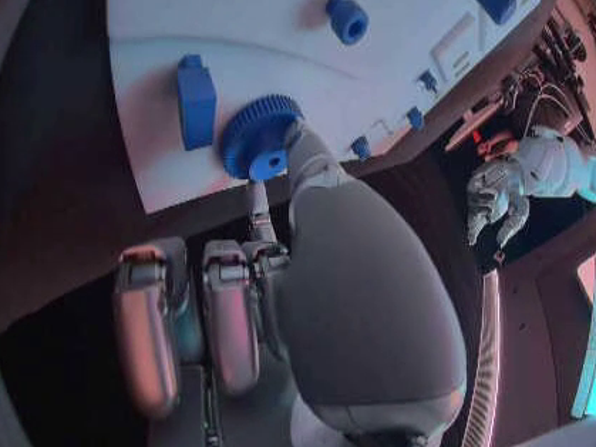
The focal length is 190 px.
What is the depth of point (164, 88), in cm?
6.0
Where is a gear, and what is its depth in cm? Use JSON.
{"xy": [263, 137], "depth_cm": 10.9}
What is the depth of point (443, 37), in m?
0.118
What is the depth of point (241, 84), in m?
0.083
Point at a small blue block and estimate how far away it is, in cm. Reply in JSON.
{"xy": [194, 100], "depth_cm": 5.1}
